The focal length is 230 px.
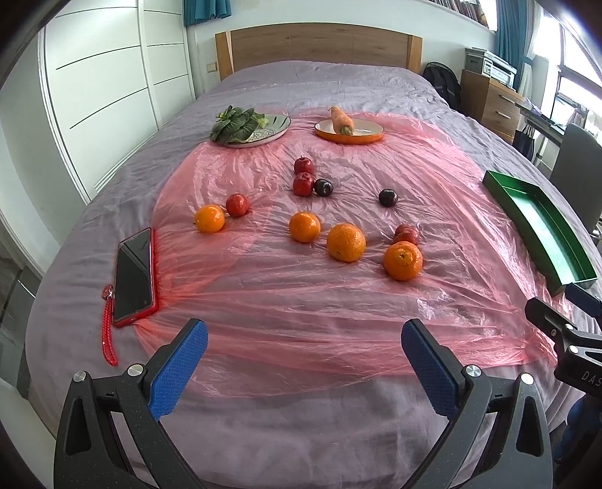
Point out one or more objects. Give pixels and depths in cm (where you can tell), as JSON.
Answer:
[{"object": "carrot", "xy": [347, 129], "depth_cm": 45.1}, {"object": "red apple", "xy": [405, 234], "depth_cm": 25.8}, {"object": "green tray", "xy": [542, 229]}, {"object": "pink plastic sheet", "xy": [301, 301], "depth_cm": 22.0}, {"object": "red case", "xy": [155, 291], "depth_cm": 24.0}]

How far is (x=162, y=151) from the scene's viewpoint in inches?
19.34

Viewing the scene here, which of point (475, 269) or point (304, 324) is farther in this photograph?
point (475, 269)

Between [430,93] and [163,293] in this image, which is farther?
[430,93]

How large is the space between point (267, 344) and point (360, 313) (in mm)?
91

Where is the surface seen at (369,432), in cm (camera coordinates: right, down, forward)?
(5.3, 14.2, 13.7)

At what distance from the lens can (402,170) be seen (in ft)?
1.18

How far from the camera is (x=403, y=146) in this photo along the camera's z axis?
1.460 feet

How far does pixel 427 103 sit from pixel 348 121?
2.799 ft

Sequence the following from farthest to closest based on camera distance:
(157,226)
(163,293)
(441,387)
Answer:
(157,226)
(163,293)
(441,387)

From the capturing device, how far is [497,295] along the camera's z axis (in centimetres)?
20.1

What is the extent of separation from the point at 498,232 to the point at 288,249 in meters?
0.33

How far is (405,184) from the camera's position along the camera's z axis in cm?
33.7

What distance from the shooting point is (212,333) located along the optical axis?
20.0 centimetres

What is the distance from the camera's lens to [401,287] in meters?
0.23

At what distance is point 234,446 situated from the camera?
0.444 feet

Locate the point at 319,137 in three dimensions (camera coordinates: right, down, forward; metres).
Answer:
(0.040, -0.272, 0.494)

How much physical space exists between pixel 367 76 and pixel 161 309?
1.48m
